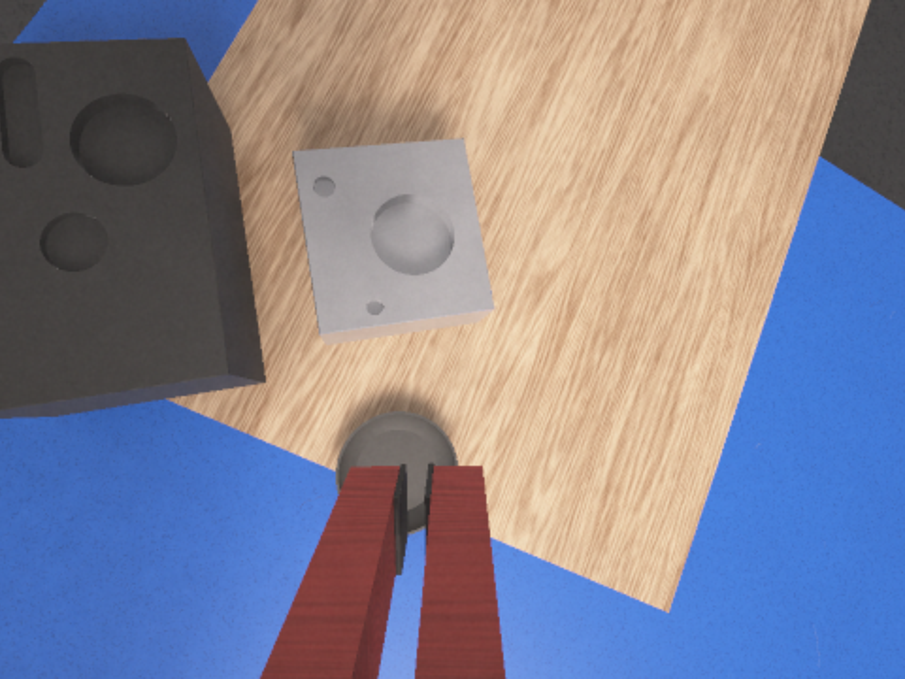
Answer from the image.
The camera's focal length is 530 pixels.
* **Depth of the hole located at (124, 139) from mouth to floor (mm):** 7
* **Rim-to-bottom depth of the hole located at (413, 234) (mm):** 12
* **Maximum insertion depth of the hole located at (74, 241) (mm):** 4
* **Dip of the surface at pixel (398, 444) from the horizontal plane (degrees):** 0
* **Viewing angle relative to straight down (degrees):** 11
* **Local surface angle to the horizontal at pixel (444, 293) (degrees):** 0
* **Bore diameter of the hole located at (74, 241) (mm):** 23
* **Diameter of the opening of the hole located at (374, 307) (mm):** 8
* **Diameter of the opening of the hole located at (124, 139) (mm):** 39
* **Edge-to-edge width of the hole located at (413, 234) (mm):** 42
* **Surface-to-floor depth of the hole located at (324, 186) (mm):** 4
